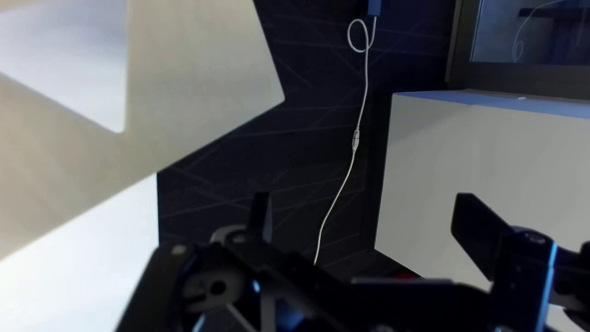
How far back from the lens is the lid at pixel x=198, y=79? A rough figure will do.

0.12 m

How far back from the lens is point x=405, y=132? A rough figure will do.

1.29 m

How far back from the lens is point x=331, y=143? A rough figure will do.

1.31 m

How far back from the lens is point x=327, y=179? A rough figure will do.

1.35 m

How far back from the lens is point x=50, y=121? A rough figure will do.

0.10 m

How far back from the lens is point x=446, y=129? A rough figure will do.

1.15 m

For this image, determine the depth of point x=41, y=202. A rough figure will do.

0.11 m

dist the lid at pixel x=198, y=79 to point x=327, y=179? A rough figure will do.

1.24 m

